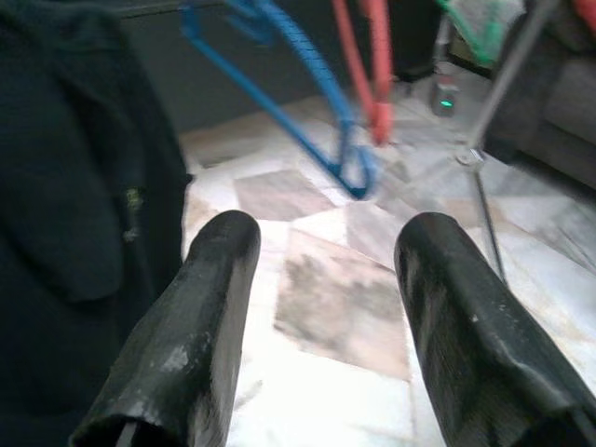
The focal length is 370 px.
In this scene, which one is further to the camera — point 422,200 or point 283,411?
point 422,200

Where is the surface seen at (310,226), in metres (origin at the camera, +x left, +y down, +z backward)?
(-0.025, 0.006, -1.061)

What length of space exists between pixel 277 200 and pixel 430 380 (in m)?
1.068

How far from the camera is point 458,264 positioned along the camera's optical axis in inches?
2.95

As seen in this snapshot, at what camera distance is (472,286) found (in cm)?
6.8

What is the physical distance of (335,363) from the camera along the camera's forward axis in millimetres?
774

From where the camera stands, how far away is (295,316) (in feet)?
2.791

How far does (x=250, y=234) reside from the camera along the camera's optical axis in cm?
9.2

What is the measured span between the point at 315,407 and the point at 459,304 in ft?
2.369

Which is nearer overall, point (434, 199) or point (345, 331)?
point (345, 331)

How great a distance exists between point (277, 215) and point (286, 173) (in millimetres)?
209

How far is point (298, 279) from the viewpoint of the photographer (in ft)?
3.036

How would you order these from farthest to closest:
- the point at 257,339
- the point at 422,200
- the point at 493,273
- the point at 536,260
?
the point at 422,200, the point at 536,260, the point at 257,339, the point at 493,273

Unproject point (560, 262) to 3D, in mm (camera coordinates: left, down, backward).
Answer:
(-688, 99, -993)

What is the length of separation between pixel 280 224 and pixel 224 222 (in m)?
0.967

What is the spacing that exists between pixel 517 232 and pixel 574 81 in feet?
1.350

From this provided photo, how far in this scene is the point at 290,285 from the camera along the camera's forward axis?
91.2 cm

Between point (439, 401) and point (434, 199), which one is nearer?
point (439, 401)

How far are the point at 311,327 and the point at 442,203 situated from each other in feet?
1.970

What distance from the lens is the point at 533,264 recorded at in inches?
38.63

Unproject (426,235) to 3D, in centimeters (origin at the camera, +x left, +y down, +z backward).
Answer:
(-3.0, 0.2, -8.9)

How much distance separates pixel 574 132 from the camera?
995mm

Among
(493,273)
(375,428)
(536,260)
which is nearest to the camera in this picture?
(493,273)
